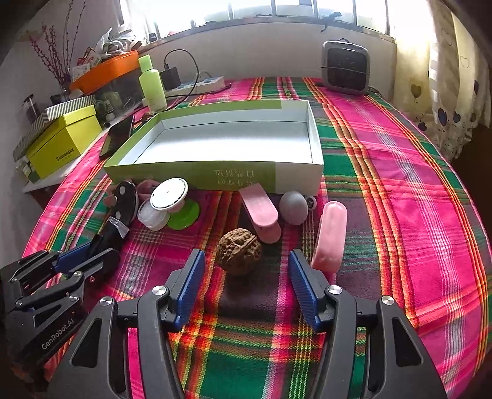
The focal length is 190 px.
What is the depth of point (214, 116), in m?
0.26
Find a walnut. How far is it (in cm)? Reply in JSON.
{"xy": [240, 248], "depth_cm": 11.1}
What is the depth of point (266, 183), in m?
0.16
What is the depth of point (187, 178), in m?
0.17
